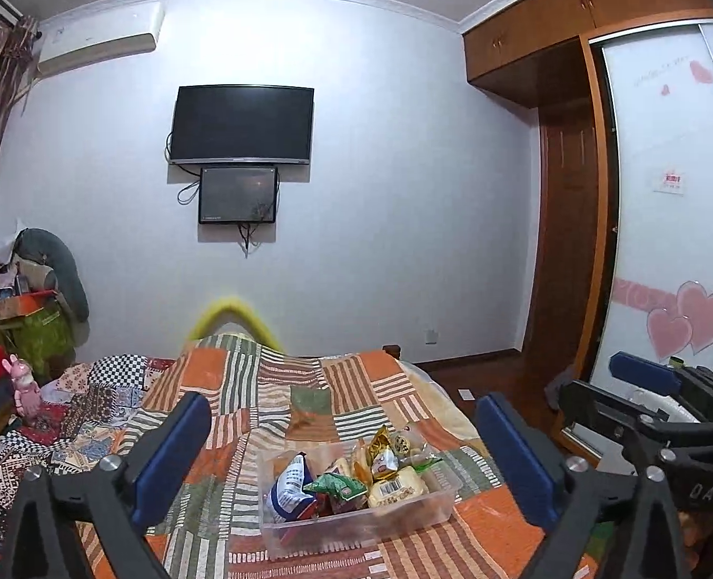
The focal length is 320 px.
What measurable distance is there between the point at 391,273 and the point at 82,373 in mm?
1638

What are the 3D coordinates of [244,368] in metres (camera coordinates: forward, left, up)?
(0.858, 0.316, -0.221)

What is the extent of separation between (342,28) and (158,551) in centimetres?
227.5

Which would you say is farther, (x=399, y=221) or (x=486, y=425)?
(x=399, y=221)

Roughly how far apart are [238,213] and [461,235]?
134.4 cm

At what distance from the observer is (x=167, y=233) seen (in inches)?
56.11

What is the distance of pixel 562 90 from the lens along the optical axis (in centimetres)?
152.5

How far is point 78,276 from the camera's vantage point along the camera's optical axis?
1.221 m

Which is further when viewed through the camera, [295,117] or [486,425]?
[295,117]

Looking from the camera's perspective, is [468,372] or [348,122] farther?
[468,372]

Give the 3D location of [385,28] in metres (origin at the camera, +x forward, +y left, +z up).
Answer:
(1.547, -0.201, 1.659)

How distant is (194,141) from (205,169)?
0.161 m

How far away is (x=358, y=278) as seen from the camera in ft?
5.963

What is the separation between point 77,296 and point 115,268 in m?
0.268

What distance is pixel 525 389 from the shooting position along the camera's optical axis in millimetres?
1852

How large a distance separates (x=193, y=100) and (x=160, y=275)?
0.918 m

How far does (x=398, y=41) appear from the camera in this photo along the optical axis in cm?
159.3

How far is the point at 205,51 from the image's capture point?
49.68 inches

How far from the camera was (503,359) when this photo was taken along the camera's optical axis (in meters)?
2.288

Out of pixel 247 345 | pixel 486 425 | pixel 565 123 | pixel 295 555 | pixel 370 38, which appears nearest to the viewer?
pixel 486 425

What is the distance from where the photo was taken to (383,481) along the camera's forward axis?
365mm

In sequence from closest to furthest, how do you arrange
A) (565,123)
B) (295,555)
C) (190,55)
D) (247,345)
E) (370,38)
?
(295,555) → (247,345) → (190,55) → (370,38) → (565,123)

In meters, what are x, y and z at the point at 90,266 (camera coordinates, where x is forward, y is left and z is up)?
(1.286, 1.409, 0.143)
